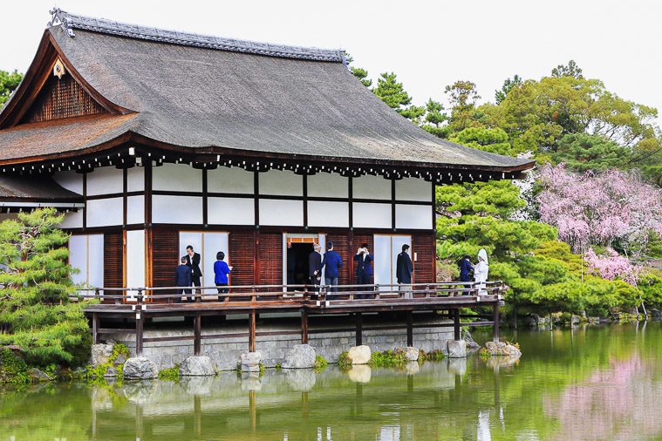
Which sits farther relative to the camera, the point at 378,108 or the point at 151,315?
the point at 378,108

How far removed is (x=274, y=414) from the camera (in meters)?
17.5

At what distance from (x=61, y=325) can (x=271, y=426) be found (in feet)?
21.4

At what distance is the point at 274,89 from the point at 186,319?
791 centimetres

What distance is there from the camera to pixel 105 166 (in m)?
24.3

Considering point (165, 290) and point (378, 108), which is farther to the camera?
point (378, 108)

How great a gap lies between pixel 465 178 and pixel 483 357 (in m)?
4.51

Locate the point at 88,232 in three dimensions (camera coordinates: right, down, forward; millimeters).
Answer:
(-5505, 267, 24703)

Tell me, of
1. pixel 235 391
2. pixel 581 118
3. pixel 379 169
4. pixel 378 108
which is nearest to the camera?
pixel 235 391

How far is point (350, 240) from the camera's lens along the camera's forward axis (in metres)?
26.3

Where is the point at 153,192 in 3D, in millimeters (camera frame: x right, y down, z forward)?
(-3783, -603, 23119)

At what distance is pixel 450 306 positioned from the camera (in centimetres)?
2566

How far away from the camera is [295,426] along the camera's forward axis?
16.3 metres

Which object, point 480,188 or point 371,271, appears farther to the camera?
point 480,188

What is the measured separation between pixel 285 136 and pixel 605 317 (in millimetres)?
22059

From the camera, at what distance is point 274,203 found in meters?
25.1

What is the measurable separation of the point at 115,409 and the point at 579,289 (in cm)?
2281

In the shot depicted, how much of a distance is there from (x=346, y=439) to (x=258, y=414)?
2692 millimetres

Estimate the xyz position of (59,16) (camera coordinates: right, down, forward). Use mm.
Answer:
(-6732, -5055, 26996)

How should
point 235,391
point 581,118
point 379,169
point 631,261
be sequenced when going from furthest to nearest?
point 581,118
point 631,261
point 379,169
point 235,391

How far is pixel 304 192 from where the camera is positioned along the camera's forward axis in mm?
25600

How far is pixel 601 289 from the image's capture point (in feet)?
129

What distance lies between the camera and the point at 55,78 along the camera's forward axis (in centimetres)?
2696
